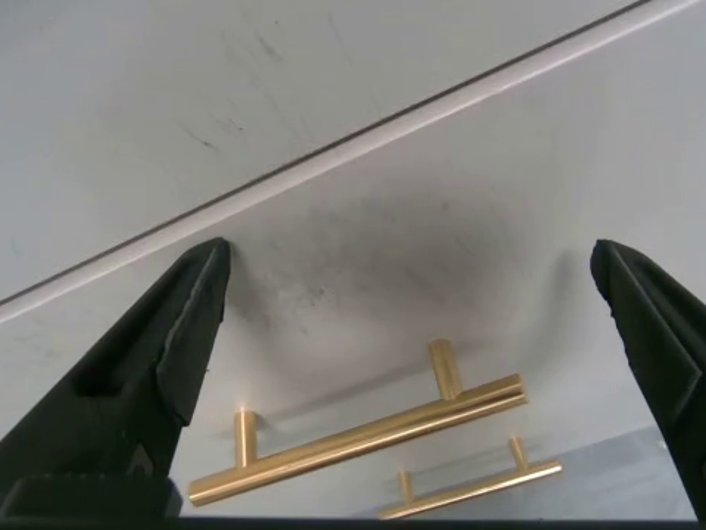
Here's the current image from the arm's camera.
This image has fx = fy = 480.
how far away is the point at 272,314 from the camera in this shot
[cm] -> 16.5
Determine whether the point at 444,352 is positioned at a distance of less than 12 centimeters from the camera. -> no
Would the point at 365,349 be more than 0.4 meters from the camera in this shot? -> no
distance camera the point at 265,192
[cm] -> 13.4
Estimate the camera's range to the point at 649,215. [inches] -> 5.9
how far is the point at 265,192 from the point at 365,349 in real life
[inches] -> 3.0
